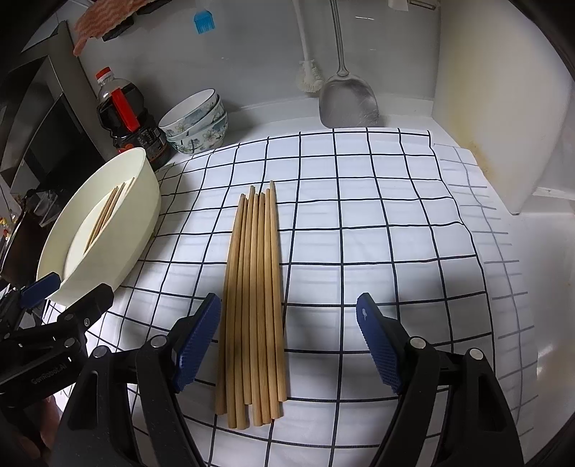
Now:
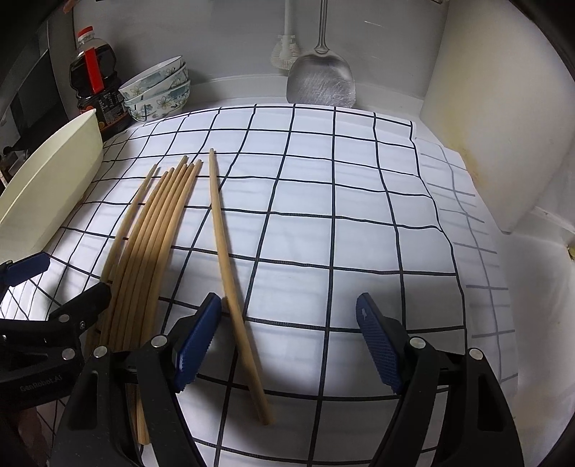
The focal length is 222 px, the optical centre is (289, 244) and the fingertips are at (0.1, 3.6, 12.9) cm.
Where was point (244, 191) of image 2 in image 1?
[316, 213]
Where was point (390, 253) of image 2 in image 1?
[428, 246]
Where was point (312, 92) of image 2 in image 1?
[342, 113]
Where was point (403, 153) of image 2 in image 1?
[426, 161]
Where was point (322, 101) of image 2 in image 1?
[352, 121]
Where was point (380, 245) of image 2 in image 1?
[421, 242]
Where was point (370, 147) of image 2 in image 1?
[401, 160]
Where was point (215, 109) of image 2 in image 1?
[263, 139]
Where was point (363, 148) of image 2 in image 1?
[396, 163]
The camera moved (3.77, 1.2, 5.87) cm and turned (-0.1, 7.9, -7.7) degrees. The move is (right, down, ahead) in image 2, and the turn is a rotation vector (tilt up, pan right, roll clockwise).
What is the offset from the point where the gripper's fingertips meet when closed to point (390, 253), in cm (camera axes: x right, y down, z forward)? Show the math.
Match in image 1: (428, 246)
Lens distortion: too large to triangulate
Depth ≈ 13.9 cm
Right of the camera ≈ 6.9 cm
Down from the camera ≈ 0.5 cm
Offset = (right, down, depth) − fingertips = (6.9, 0.5, 13.9) − (0.1, 3.6, 12.9) = (6.8, -3.1, 1.0) cm
Between the fingers? no
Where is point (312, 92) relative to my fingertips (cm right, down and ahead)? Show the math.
Match in image 1: (342, 113)
Lens distortion: too large to triangulate
Depth ≈ 23.3 cm
Right of the camera ≈ 3.0 cm
Down from the camera ≈ -19.5 cm
Offset = (right, down, depth) − fingertips = (3.0, -19.5, 23.3) − (0.1, 3.6, 12.9) = (2.9, -23.1, 10.4) cm
Between the fingers? no
